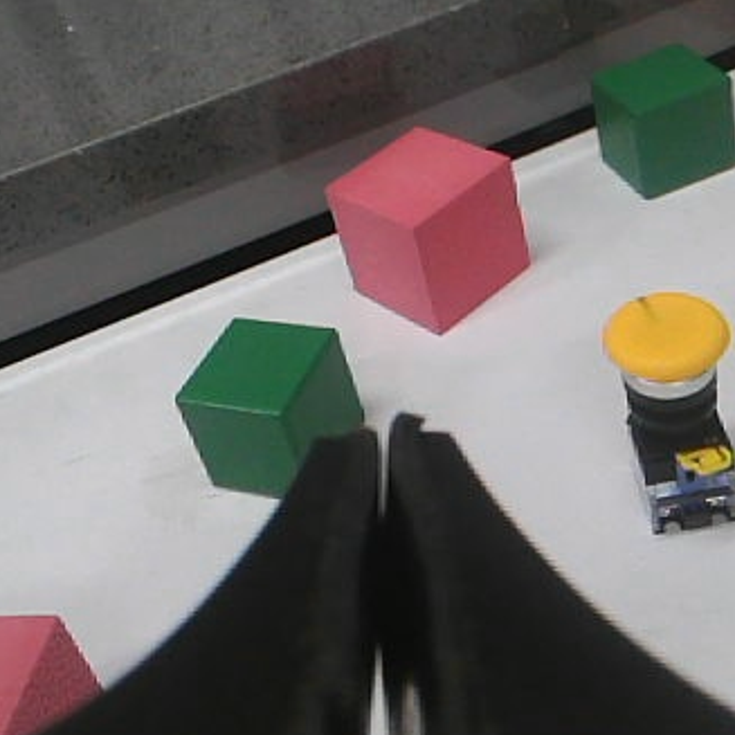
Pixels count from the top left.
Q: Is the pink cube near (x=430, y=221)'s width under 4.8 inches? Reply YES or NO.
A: YES
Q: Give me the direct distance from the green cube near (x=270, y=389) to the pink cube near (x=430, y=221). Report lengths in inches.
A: From the green cube near (x=270, y=389) to the pink cube near (x=430, y=221) it is 4.0 inches.
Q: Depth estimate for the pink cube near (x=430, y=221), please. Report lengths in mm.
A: Along the camera's viewing axis, the pink cube near (x=430, y=221) is 457 millimetres out.
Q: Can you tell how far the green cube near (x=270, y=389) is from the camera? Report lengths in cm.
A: The camera sees the green cube near (x=270, y=389) at a depth of 40.9 centimetres.
